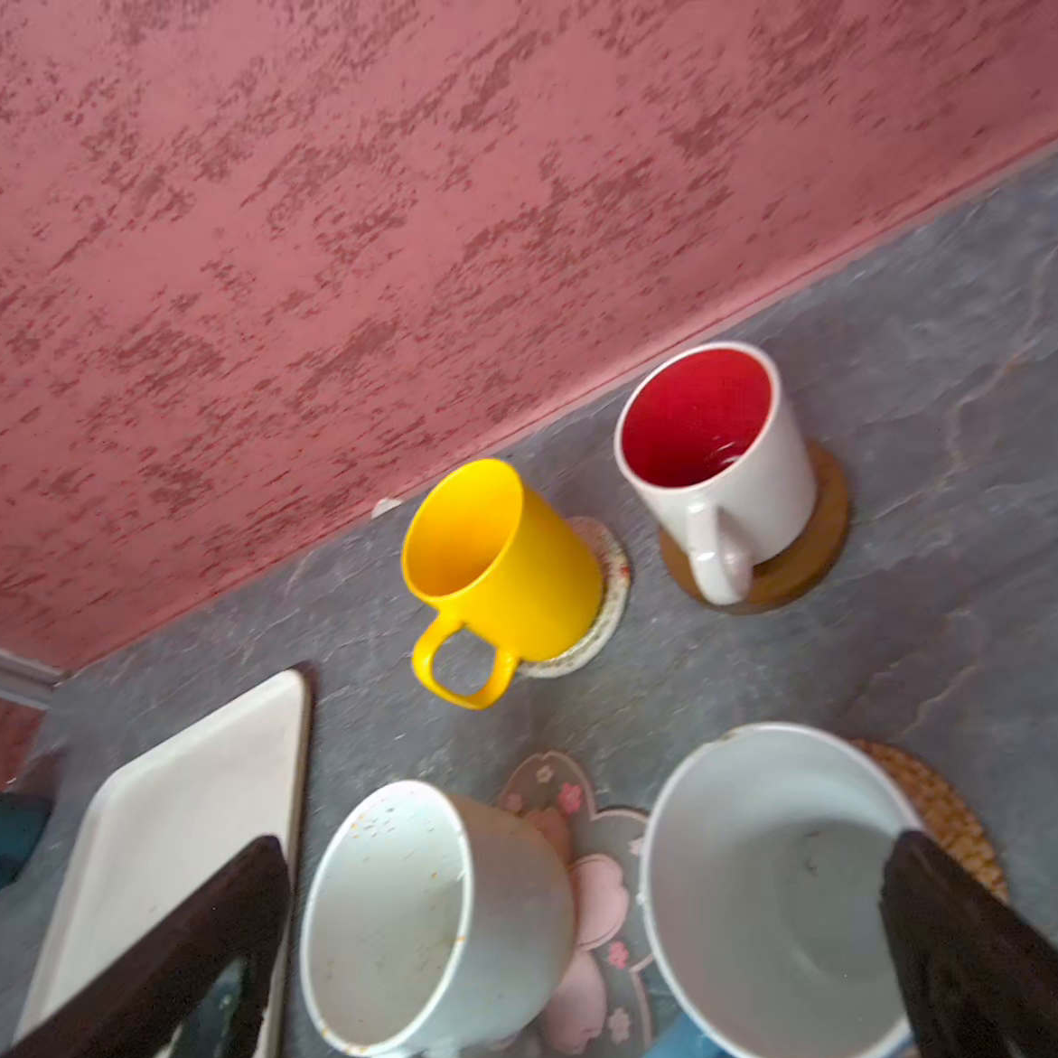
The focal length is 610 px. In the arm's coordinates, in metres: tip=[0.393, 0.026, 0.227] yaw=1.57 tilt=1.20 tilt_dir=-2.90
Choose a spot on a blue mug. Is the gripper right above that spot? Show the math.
Blue mug: at (771, 902)
Spot straight below the gripper: (853, 961)
Error right in the picture ≈ -0.023 m
Error up in the picture ≈ 0.018 m
Picture right, in the arm's axes = (cos(yaw), sin(yaw)) = (cos(1.57), sin(1.57)) = (0.001, 1.000)
Picture up, in the arm's axes = (-sin(yaw), cos(yaw)) = (-1.000, 0.001)
Move = error right · picture right + error up · picture up = -0.023 · (0.001, 1.000) + 0.018 · (-1.000, 0.001) = (-0.018, -0.023) m
New position = tip + move = (0.393, 0.026) + (-0.018, -0.023) = (0.375, 0.003) m
Distance to move = √((-0.018)² + (-0.023)²) = 0.029 m
Lined up (within 0.02 m)? 0.029 ≥ 0.02, so no
